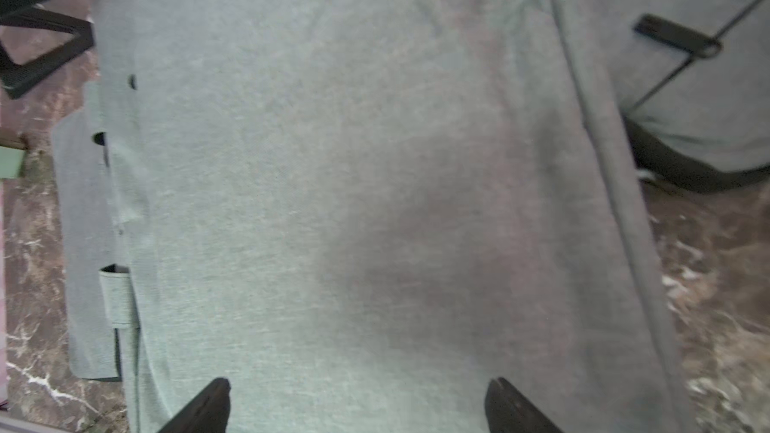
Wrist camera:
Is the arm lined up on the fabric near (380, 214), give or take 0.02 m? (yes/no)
no
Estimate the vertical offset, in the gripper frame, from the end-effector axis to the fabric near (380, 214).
32 mm up
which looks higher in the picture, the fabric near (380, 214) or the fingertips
the fabric near (380, 214)
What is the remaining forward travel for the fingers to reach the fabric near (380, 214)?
about 64 mm
